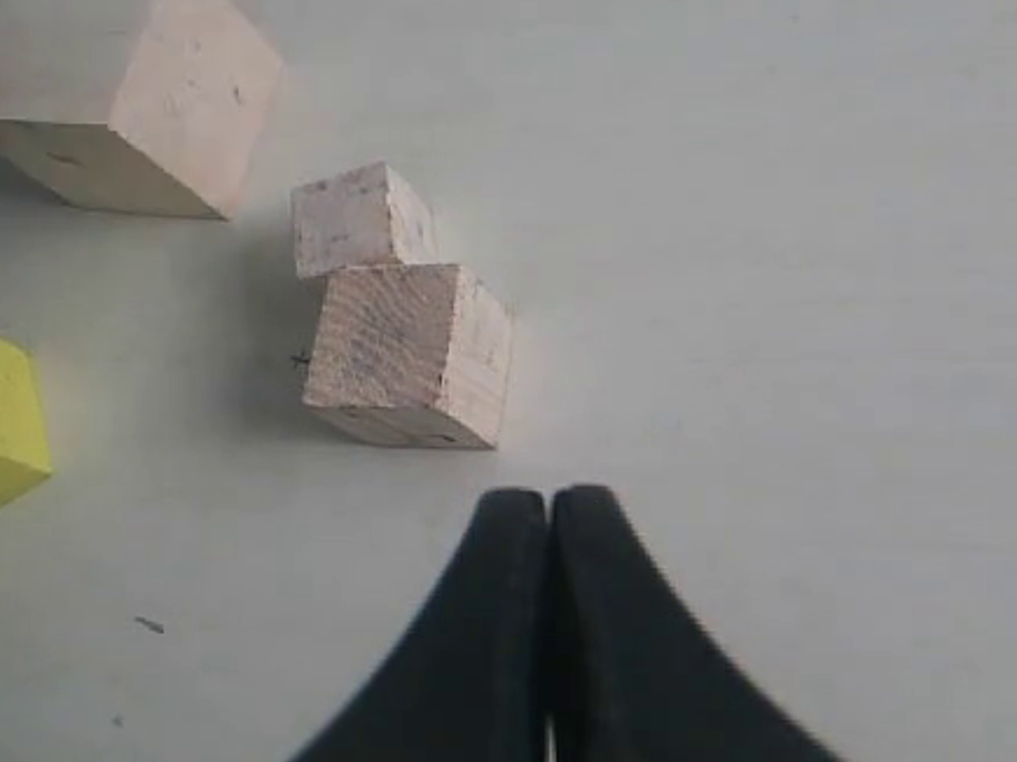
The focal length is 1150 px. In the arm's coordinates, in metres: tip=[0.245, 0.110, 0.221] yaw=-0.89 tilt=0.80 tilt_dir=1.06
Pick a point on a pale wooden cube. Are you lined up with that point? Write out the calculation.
Pale wooden cube: pixel (120, 78)
Where the gripper would land if lowered vertically: (816, 663)
Error right in the image ~ -0.218 m
Error up in the image ~ 0.191 m
Image right, in the arm's axes = (cos(yaw), sin(yaw)) = (cos(-0.89), sin(-0.89)) = (0.629, -0.777)
Image up, in the arm's axes = (-sin(yaw), cos(yaw)) = (0.777, 0.629)
Move = error right * image right + error up * image up = -0.218 * (0.629, -0.777) + 0.191 * (0.777, 0.629) = (0.011, 0.290) m
New position = tip + move = (0.245, 0.110) + (0.011, 0.290) = (0.256, 0.400) m
Length of the move = sqrt(0.011**2 + 0.290**2) = 0.290 m
Lined up (within 0.02 m)? 0.290 >= 0.02, so no
